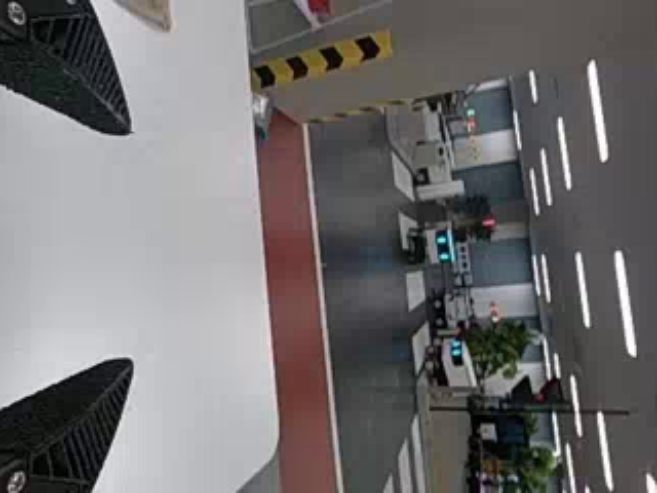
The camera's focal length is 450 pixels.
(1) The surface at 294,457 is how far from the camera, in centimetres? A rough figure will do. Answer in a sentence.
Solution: The surface at 294,457 is at a depth of 249 cm.
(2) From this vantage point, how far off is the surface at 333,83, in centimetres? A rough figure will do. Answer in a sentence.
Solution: From the viewpoint of this photo, the surface at 333,83 is 248 cm away.
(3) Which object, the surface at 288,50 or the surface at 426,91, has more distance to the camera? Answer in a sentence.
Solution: Given the surface at 288,50 and the surface at 426,91, the farther one from the lens is the surface at 426,91.
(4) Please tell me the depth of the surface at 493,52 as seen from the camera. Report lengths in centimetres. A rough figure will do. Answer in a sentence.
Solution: The camera sees the surface at 493,52 at a depth of 234 cm.
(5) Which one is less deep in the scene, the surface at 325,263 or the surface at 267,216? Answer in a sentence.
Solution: Looking at the surface at 325,263 and the surface at 267,216, what sits nearer the lens is the surface at 267,216.
